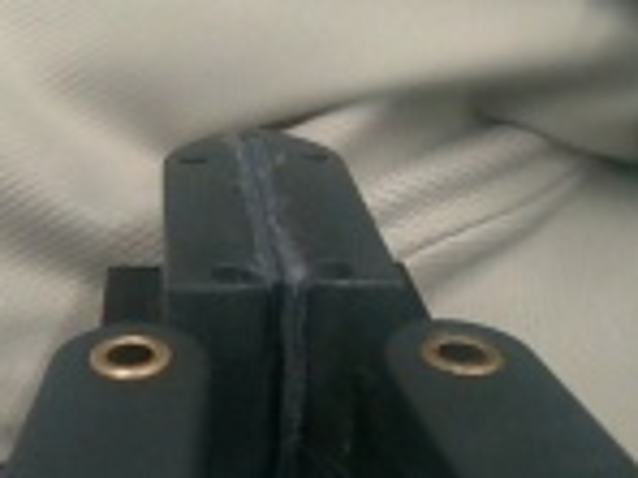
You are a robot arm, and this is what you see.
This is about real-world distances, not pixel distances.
point [377, 467] / point [463, 45] distance - 8 cm.
point [32, 135] z-depth - 12 cm.
point [381, 303] camera distance - 8 cm.
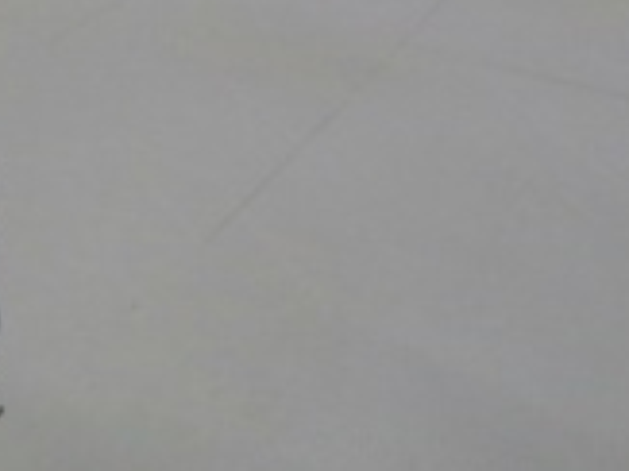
point [515, 218] / point [333, 40] distance - 12 cm.
point [603, 171] z-depth - 26 cm.
point [82, 415] camera distance - 19 cm.
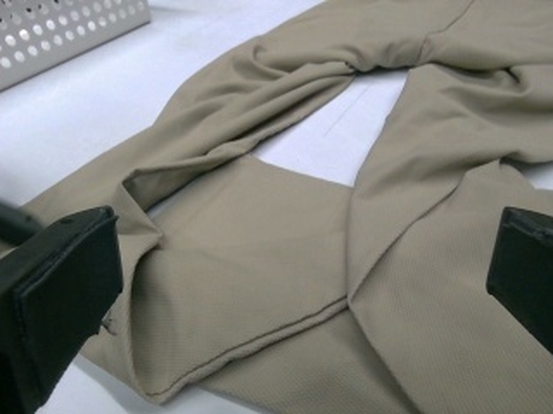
point [171, 181] / point [95, 319] distance - 15 cm.
point [85, 392] z-depth - 14 cm.
point [16, 226] camera distance - 19 cm.
